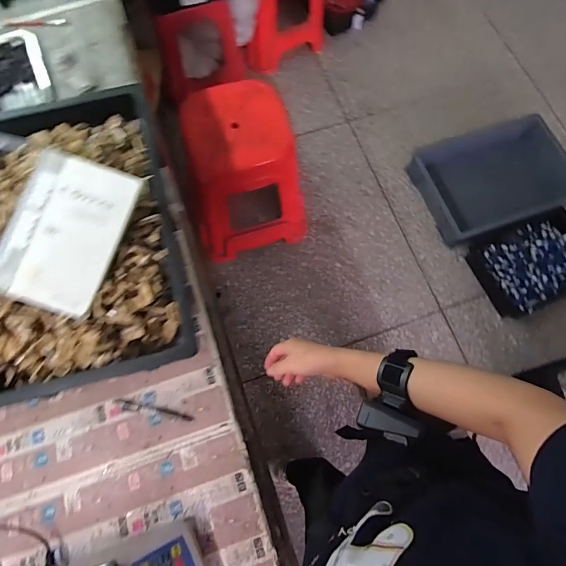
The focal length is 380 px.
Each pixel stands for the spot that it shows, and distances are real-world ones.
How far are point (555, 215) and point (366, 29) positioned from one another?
1.353m

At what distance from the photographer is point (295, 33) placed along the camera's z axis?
6.120 feet

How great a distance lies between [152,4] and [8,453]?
59.11 inches

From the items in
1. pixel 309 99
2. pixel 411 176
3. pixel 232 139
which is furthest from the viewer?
pixel 309 99

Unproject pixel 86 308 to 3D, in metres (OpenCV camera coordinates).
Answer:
(-0.256, 0.033, 0.491)

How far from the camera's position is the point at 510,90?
2.177 meters

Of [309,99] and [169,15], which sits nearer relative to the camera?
[169,15]

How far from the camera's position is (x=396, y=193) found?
1701 mm

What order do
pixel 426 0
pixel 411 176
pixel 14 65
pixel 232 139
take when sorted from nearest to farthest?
pixel 14 65 < pixel 232 139 < pixel 411 176 < pixel 426 0

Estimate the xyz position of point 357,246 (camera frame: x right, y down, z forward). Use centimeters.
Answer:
(31.9, -15.9, 162.0)

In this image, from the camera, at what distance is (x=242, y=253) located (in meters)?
1.622

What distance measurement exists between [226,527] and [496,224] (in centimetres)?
151.5

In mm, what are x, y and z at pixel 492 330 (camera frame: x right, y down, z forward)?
(846, 193, 1517)

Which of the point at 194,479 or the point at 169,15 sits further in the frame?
the point at 169,15

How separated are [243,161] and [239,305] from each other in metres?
0.602

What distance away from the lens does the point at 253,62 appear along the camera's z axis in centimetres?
186.3

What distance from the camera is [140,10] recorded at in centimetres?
136.5

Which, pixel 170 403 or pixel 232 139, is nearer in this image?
pixel 170 403

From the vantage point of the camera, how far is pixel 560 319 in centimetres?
153.2

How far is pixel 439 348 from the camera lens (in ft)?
4.863

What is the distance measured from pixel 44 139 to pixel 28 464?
54.3 centimetres

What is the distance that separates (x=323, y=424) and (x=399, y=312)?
1.738ft

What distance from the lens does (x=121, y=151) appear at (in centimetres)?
59.5
